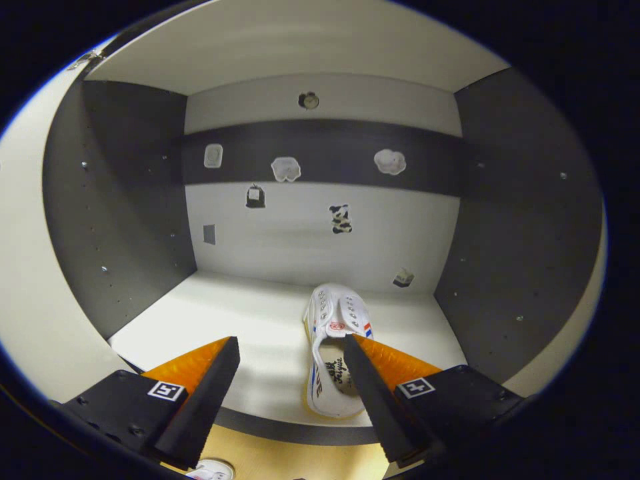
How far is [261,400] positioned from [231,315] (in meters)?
0.165

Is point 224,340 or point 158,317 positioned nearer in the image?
point 224,340

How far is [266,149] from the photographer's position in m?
0.300

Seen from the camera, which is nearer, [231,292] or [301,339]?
[301,339]

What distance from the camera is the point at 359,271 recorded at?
361 millimetres

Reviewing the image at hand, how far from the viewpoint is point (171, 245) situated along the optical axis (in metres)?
0.316

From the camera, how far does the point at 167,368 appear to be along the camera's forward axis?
72 mm

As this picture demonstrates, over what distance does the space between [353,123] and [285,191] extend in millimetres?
165

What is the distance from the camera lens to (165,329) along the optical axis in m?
0.218

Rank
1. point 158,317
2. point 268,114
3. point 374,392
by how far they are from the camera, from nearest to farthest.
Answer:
point 374,392 < point 158,317 < point 268,114

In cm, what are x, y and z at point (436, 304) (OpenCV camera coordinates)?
(21.7, 12.8, 32.8)

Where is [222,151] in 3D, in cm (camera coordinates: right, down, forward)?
(-16.1, -17.6, 30.6)

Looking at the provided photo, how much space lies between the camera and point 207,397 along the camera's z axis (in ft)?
0.199

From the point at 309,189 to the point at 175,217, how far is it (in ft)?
0.823

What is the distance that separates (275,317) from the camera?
0.295 m

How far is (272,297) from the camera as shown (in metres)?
0.343

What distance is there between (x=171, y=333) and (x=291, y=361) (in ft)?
0.573

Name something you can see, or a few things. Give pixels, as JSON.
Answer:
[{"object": "dark side panel", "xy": [515, 220]}]
